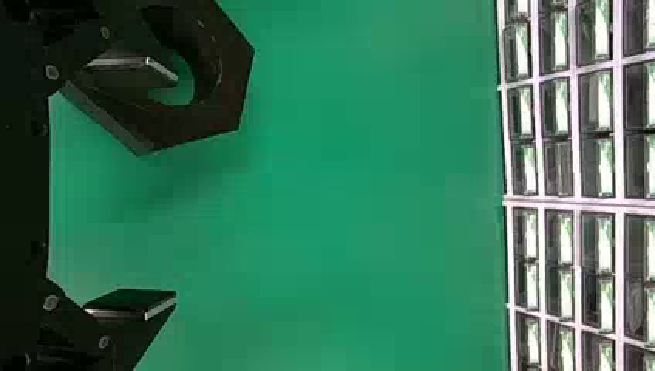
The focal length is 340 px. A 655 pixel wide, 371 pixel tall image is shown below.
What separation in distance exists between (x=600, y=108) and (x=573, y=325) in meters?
0.281

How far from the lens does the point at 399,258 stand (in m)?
0.387

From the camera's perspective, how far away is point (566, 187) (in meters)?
0.430

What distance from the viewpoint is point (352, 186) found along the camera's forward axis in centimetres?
34.9

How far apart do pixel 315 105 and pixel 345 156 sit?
2.32 inches

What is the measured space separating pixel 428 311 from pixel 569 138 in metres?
0.284

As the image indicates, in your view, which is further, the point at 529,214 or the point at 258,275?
the point at 529,214

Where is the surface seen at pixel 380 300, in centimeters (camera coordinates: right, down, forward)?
(5.8, 12.6, 37.5)

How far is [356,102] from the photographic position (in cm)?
34.7

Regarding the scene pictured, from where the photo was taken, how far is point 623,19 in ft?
1.196

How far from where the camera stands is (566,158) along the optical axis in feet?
1.397

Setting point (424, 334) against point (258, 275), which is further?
point (424, 334)

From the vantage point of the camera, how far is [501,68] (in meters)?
0.472

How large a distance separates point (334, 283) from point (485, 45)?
385mm

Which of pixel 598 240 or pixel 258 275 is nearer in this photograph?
pixel 258 275

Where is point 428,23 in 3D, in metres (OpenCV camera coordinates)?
(0.120, -0.199, 0.400)

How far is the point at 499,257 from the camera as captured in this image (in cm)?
49.7
